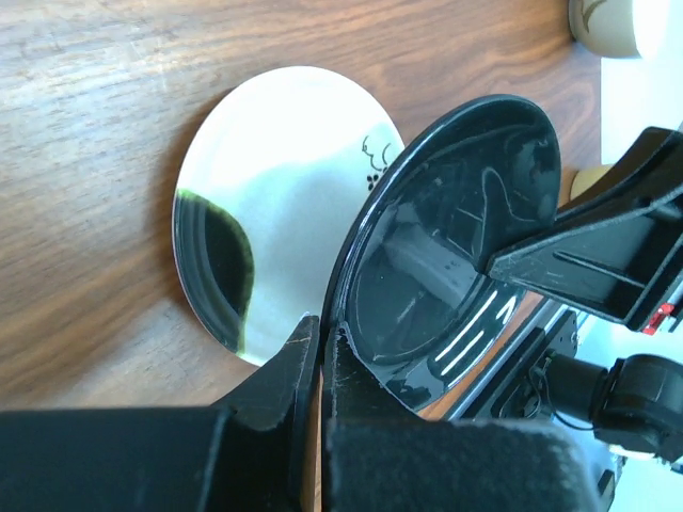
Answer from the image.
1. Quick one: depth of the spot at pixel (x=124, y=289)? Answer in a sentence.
I'd estimate 17.0 centimeters.
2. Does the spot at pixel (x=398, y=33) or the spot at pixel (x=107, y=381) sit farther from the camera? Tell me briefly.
The spot at pixel (x=398, y=33).
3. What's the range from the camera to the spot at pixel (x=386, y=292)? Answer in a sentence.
It's roughly 18.5 centimeters from the lens.
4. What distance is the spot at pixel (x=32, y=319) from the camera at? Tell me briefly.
Around 15.1 centimeters.
